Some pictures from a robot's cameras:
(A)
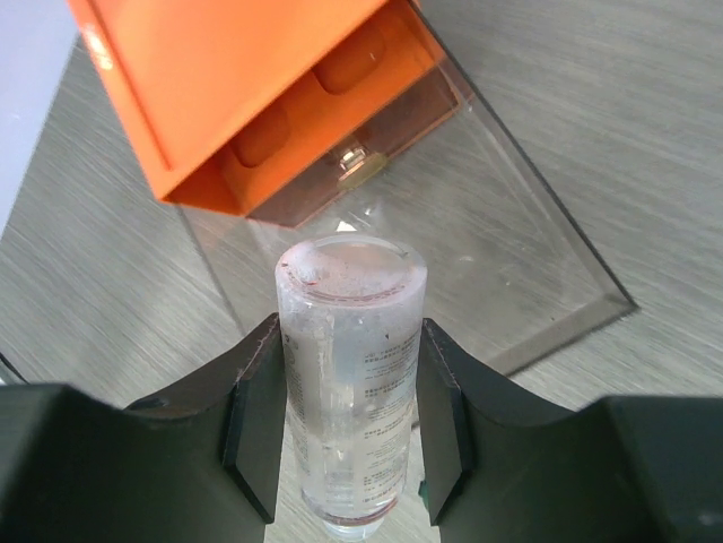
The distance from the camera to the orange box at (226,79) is 22.3 cm.
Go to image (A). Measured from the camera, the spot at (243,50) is 21.9 cm away.
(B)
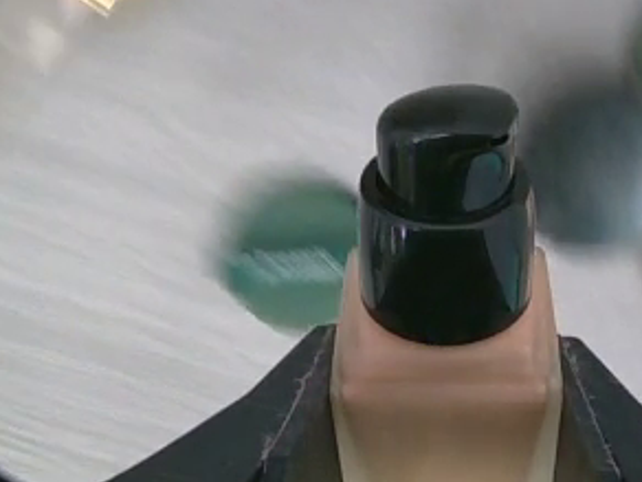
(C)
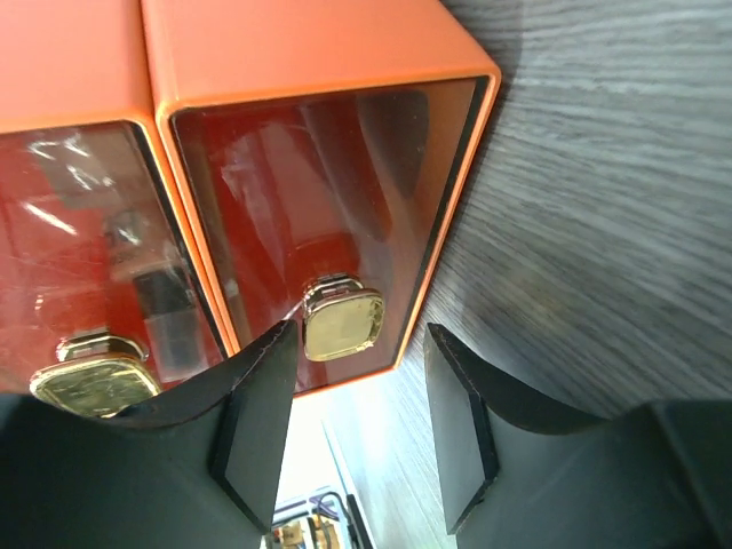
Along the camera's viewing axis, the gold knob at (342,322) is 14.1 cm out.
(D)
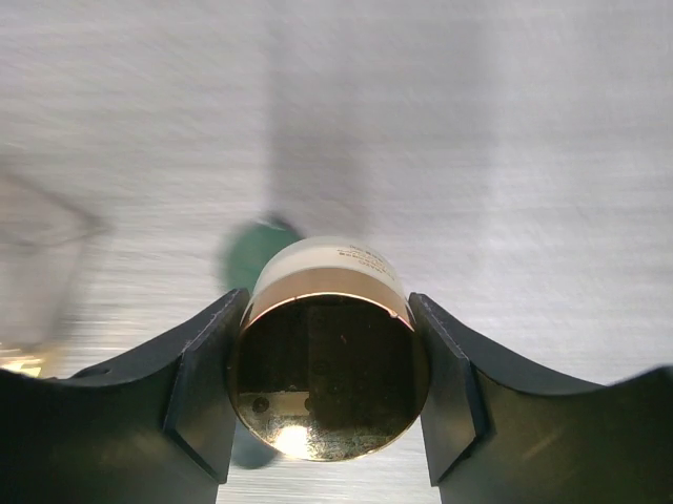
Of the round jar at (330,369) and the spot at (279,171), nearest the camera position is the round jar at (330,369).
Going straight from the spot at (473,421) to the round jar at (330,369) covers 4.5 cm.
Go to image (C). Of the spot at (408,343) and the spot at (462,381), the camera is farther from the spot at (408,343).
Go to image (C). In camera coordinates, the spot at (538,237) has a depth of 10.4 cm.
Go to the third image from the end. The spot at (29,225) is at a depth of 30.7 cm.
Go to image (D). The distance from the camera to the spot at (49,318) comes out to 24.1 cm.
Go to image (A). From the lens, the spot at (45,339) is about 49.2 cm away.
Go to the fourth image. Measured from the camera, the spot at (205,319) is 11.1 cm away.
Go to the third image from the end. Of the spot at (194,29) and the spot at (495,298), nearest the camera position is the spot at (495,298).
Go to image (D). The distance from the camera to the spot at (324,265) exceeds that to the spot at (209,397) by 2.9 cm.
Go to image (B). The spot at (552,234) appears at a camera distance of 23.1 cm.
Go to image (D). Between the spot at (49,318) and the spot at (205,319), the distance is 18.9 cm.
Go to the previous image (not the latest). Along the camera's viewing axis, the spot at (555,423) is 6.6 cm out.
